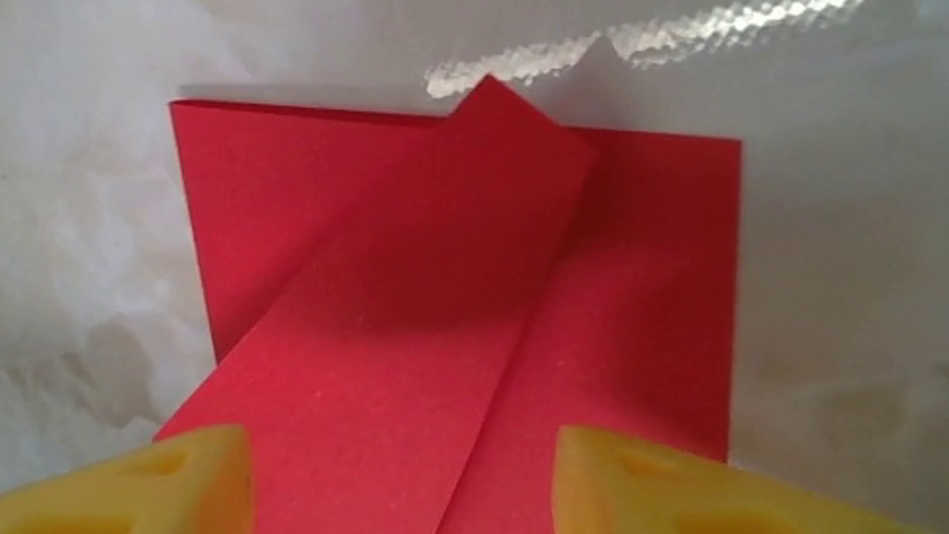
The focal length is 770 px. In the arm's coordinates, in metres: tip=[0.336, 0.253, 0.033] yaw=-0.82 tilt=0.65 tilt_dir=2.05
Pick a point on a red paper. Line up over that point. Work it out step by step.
Red paper: at (362, 382)
Going straight down, the gripper lands at: (489, 386)
Offset right in the image ≈ -0.024 m
Offset up in the image ≈ -0.009 m
Image right, in the arm's axes = (cos(yaw), sin(yaw)) = (cos(-0.82), sin(-0.82)) = (0.682, -0.731)
Image up, in the arm's axes = (-sin(yaw), cos(yaw)) = (0.731, 0.682)
Move = offset right × image right + offset up × image up = -0.024 × (0.682, -0.731) + (-0.009) × (0.731, 0.682) = (-0.023, 0.011) m
Target = tip + move = (0.336, 0.253) + (-0.023, 0.011) = (0.313, 0.264) m
Length of the move = √((-0.023)² + 0.011²) = 0.025 m
Lined up already (within 0.02 m)? 0.025 ≥ 0.02, so no
